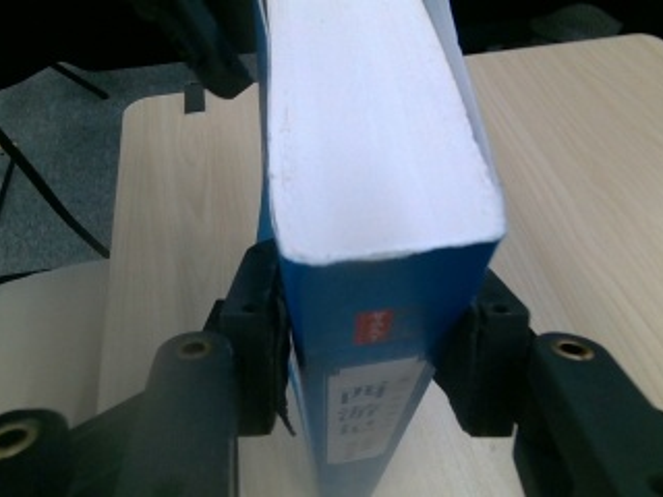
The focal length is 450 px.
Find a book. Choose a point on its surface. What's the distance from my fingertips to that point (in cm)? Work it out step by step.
Where the fingertips would meet: at (354, 274), depth ≈ 11.2 cm
Book: at (382, 218), depth ≈ 5.9 cm
Forward = object depth − fingertip depth = 5.9 − 11.2 = -5.3 cm
Right of the fingertips ≈ -0.1 cm
Down from the fingertips ≈ -1.0 cm
Total distance = √(forward² + right² + down²) = √((-5.3)² + (-0.1)² + (-1.0)²) = 5.4 cm
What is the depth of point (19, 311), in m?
0.389
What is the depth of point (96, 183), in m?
1.342
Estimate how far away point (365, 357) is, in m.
0.079
